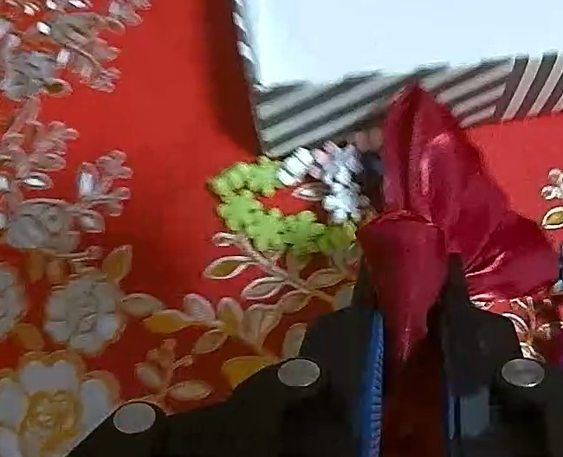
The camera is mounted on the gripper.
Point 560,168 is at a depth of 0.165 metres.
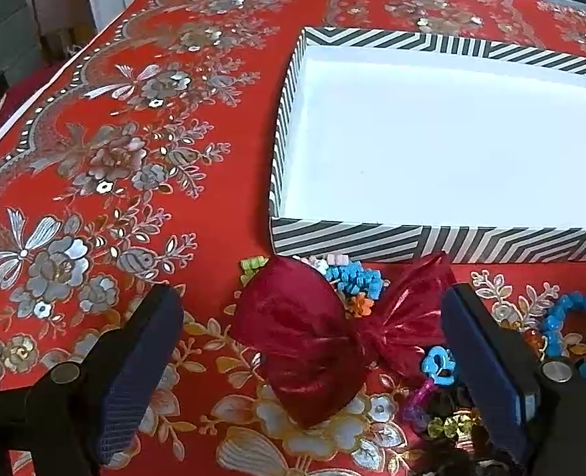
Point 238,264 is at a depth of 0.236 metres.
